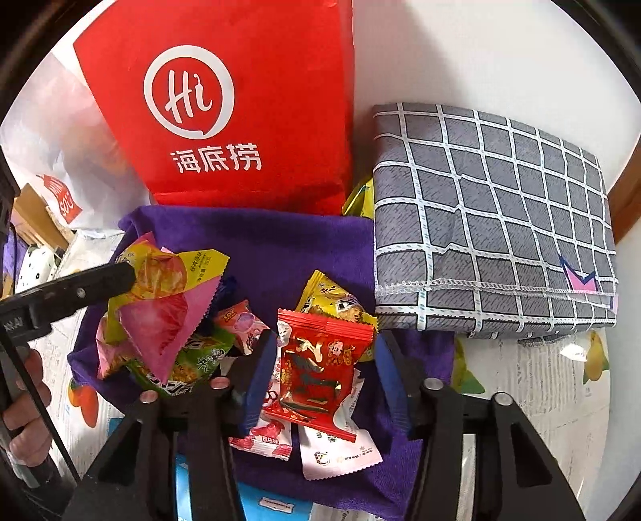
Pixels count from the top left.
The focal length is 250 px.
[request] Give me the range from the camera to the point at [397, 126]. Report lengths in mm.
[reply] about 204 millimeters
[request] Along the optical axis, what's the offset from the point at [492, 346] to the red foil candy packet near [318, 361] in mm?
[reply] about -42 millimeters
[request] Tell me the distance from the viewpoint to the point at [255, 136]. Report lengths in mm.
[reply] about 155 millimeters
